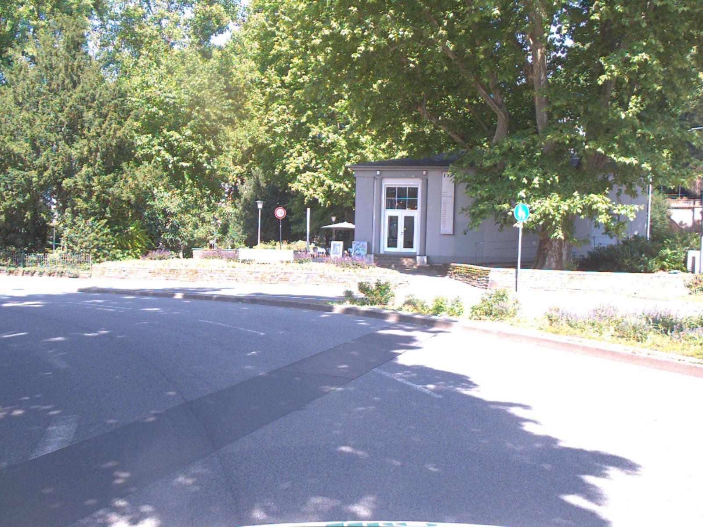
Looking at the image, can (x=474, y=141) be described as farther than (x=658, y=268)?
Yes

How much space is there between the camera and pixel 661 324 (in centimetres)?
1208

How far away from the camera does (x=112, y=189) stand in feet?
102

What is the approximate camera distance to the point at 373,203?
38.4 meters

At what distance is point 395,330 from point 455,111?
25979 mm

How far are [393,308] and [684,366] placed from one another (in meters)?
7.89

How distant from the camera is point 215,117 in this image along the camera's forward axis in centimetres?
3689

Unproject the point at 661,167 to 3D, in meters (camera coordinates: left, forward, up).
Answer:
(-12.24, 28.19, 3.61)

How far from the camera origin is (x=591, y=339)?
11.4 metres

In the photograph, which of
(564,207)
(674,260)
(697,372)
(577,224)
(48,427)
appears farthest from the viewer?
(577,224)

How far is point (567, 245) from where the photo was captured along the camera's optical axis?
31543mm

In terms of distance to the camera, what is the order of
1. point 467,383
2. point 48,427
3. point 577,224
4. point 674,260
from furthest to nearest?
1. point 577,224
2. point 674,260
3. point 467,383
4. point 48,427

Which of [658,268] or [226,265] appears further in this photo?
[658,268]

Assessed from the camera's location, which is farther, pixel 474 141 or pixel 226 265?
pixel 474 141

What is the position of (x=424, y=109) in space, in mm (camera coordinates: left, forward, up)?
(-3656, 35781, 7421)

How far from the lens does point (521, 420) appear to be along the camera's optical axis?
6799mm

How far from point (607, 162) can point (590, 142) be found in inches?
139

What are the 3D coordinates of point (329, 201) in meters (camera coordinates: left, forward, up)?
(2.20, 70.66, 5.91)

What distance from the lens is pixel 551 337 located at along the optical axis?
11760 mm

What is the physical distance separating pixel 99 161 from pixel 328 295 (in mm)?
14647

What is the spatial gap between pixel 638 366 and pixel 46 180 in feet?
88.7

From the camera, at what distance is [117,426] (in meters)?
6.40

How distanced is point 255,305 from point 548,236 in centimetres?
1717
